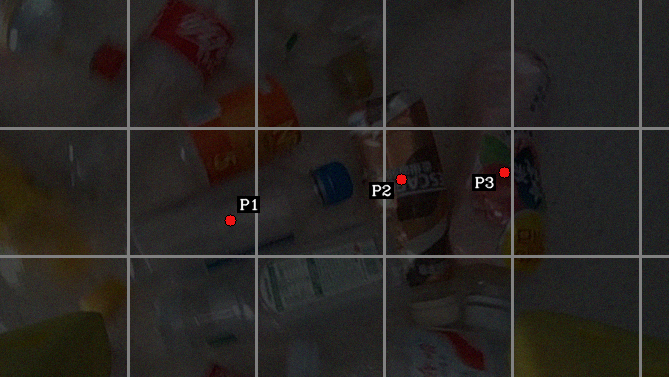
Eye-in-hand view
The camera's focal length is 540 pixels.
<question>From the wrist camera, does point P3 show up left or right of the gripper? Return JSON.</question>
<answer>{"result": "right"}</answer>
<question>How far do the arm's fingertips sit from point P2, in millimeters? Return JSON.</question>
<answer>{"result_mm": 283}</answer>
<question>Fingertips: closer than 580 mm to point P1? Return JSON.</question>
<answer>{"result": true}</answer>
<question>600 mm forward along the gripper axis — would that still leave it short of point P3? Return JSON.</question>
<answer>{"result": false}</answer>
